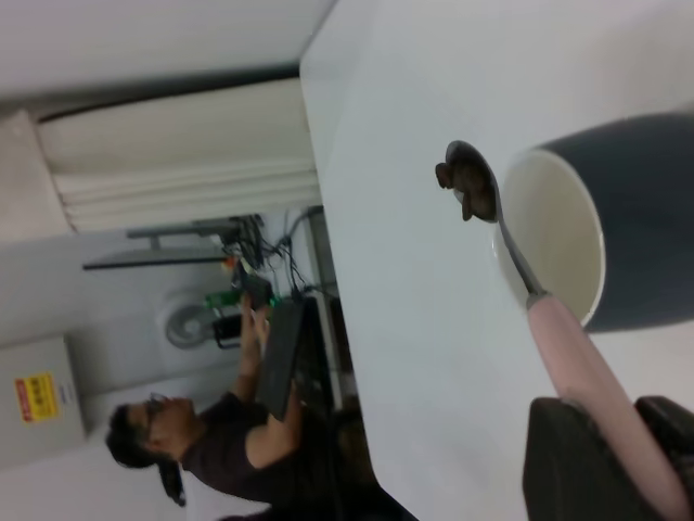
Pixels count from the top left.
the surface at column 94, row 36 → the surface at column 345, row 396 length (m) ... 0.860
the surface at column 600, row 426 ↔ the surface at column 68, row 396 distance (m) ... 2.674
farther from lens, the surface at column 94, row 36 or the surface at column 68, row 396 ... surface at column 68, row 396
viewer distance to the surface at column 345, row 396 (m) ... 1.326
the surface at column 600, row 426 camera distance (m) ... 0.112
